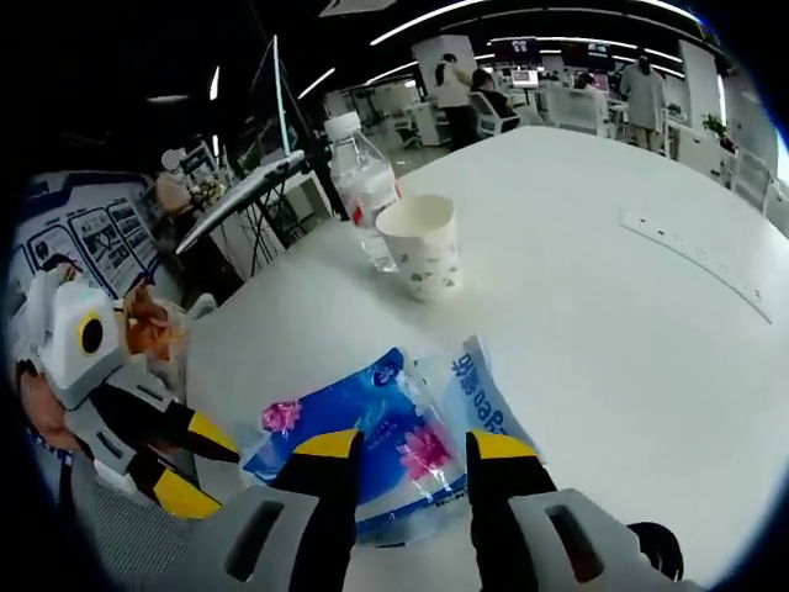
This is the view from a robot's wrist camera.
Q: What's the grasp width for the paper cup?
Options: 2.8 centimetres | 5.3 centimetres
A: 5.3 centimetres
Q: How long would the paper cup be if I held it up to a ruler?
Options: 6.8 centimetres | 9.5 centimetres
A: 9.5 centimetres
